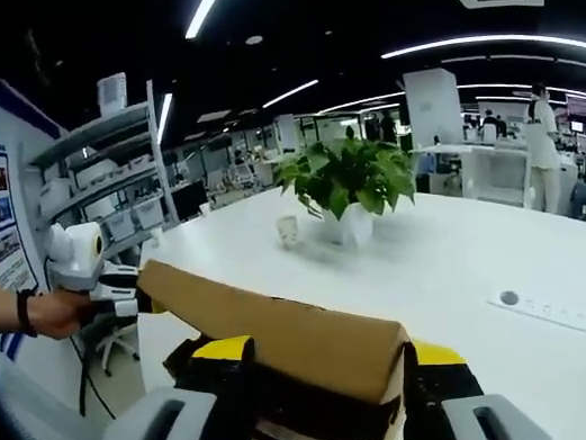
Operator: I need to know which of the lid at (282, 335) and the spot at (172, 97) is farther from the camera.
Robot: the spot at (172, 97)
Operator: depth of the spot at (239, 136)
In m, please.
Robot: 5.989 metres
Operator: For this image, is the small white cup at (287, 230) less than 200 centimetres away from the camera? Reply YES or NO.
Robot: YES
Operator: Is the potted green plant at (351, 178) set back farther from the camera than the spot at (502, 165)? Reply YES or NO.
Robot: NO
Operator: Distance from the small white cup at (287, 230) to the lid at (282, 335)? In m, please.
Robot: 0.626 metres
